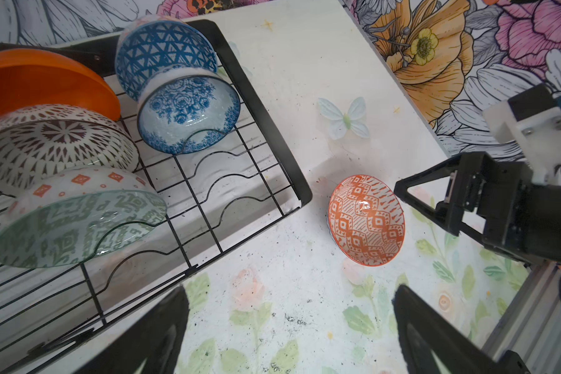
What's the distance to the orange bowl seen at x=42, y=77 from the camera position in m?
0.20

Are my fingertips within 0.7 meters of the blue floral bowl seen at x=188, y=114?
yes

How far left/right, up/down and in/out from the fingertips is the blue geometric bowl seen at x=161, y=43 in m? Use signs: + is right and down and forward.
-0.14, -0.11, 0.21

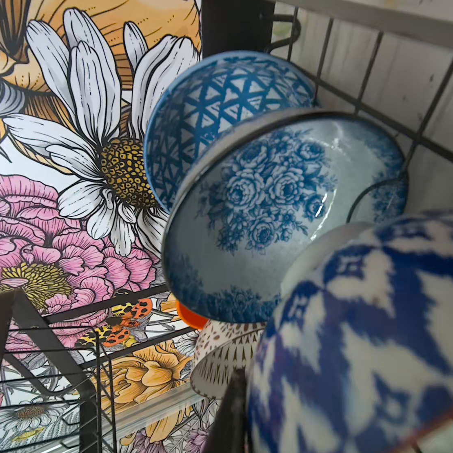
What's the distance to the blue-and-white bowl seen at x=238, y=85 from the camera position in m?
0.17

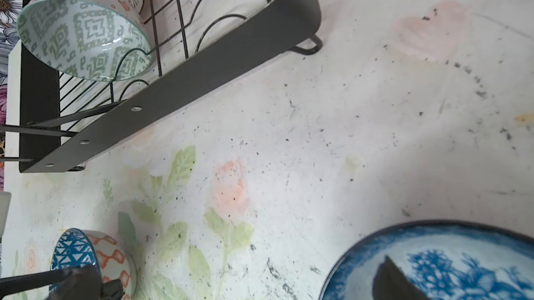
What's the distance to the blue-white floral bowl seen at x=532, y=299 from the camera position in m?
0.12

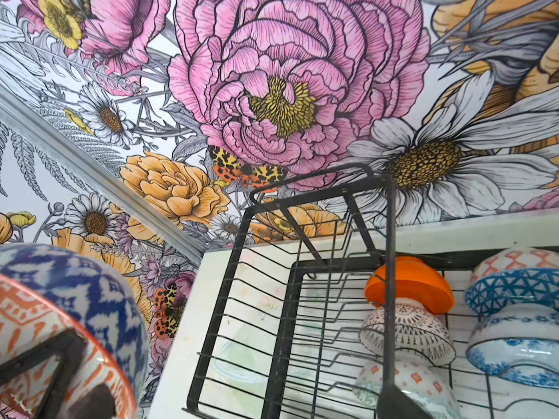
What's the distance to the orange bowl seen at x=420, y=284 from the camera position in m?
0.36

